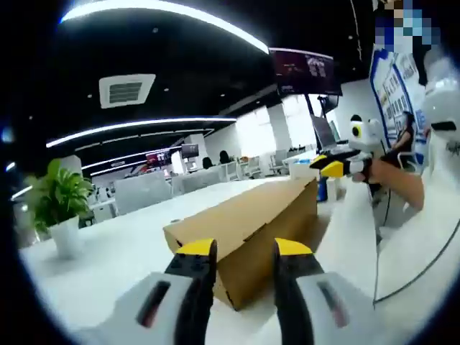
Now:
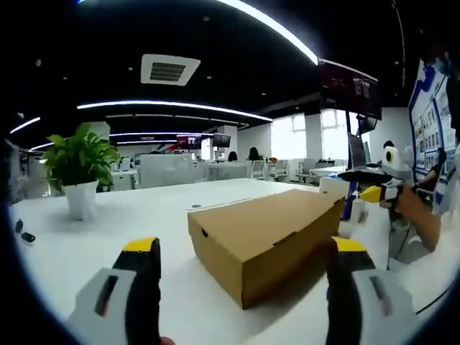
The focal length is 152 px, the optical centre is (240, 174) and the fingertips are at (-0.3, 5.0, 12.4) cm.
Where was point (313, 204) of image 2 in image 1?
[283, 192]
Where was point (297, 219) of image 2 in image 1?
[268, 210]
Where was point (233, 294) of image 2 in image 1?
[221, 296]
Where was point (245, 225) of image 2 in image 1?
[216, 226]
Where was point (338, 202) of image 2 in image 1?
[309, 185]
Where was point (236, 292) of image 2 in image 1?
[222, 293]
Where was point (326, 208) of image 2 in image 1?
[297, 193]
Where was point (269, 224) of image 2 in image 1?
[239, 221]
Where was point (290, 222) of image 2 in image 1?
[261, 215]
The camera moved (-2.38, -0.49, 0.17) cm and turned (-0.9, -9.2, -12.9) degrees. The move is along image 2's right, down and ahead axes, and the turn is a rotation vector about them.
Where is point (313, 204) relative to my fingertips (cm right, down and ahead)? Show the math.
In image 1: (283, 192)
Lens distortion: small
Without the rotation = (283, 192) rotated by (0.9, 9.2, 12.9) degrees = (305, 203)
Disparity in x = 305 − 313 = -8 px, too small to triangulate
Estimated depth ≈ 25.3 cm
Right of the camera ≈ 13.3 cm
Down from the camera ≈ 5.5 cm
Offset = (right, down, depth) − fingertips = (13.3, 5.5, 25.3) − (-0.3, 5.0, 12.4) = (13.6, 0.5, 12.9) cm
Between the fingers? no
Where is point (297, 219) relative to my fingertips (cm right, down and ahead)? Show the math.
In image 1: (268, 210)
Lens distortion: too large to triangulate
Estimated depth ≈ 19.7 cm
Right of the camera ≈ 8.1 cm
Down from the camera ≈ 6.4 cm
Offset = (right, down, depth) − fingertips = (8.1, 6.4, 19.7) − (-0.3, 5.0, 12.4) = (8.4, 1.4, 7.3) cm
Between the fingers? no
